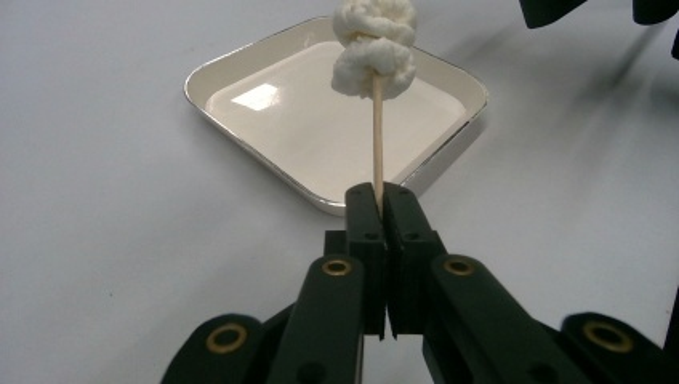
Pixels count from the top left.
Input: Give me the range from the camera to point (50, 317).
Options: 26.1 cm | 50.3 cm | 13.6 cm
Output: 13.6 cm
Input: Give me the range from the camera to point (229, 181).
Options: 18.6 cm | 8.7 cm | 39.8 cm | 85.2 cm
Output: 18.6 cm
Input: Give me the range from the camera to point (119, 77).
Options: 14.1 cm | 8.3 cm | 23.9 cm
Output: 23.9 cm
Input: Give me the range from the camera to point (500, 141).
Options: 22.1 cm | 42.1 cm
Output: 22.1 cm
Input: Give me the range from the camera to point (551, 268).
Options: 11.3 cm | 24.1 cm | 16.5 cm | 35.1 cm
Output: 16.5 cm
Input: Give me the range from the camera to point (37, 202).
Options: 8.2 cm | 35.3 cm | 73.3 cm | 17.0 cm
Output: 17.0 cm
